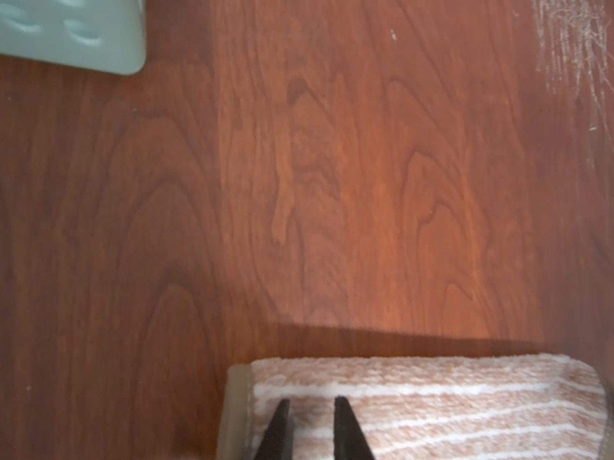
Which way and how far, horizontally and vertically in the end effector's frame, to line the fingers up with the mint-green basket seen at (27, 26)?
3.3 inches left, 4.1 inches up
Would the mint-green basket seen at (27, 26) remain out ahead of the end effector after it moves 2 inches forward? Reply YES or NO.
NO
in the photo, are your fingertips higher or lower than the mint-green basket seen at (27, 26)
lower
